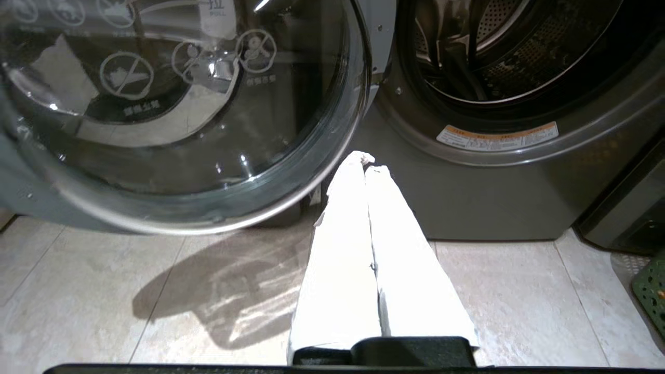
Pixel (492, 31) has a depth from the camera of 1.044 m.
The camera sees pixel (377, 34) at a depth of 0.467 m.
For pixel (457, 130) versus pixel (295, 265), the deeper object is pixel (295, 265).
